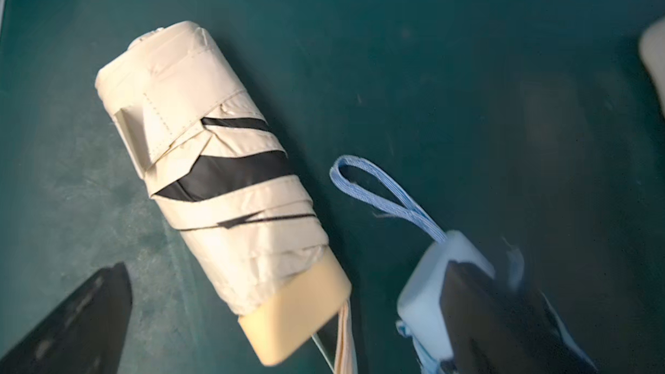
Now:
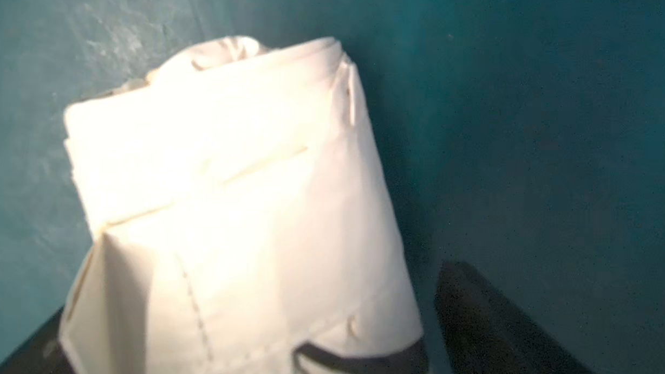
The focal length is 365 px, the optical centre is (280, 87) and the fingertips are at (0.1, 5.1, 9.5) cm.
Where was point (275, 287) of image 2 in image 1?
[189, 101]
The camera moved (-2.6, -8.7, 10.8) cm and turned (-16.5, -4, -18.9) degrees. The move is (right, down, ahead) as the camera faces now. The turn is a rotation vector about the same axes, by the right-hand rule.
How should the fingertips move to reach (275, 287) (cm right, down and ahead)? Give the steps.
In image 1: (189, 101)
Lens distortion: small
Without the rotation = (189, 101) rotated by (16.5, 4, 18.9) degrees = (230, -31)
Disparity in y = -31 - 287 = -318 px
Pixels from centre = -31 - 87 = -118 px
Depth = (focal length * move down - pixels from centre * move ahead) / disparity = (365 * (-8.7) - (-118) * 10.8) / (-318) = (-3175.5 - (-1274.4)) / (-318) = -1901.1 / (-318) = 6.0 cm
Right of the camera ≈ -0.1 cm
Down from the camera ≈ 3.1 cm
Offset = (right, down, depth) - fingertips = (-0.1, 3.1, 6.0) - (0.1, 5.1, 9.5) = (-0.2, -2.0, -3.5) cm
Between the fingers? no
